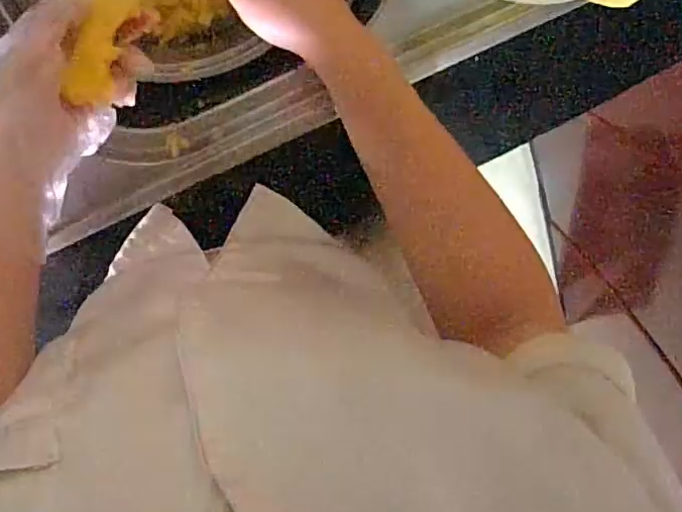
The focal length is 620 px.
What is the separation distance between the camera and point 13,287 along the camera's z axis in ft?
1.12

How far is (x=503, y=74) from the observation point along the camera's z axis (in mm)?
457

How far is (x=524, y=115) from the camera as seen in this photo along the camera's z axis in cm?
48.0

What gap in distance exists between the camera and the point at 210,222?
1.532 feet

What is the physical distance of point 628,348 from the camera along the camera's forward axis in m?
0.96

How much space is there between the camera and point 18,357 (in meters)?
0.35

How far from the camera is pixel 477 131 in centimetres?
48.1
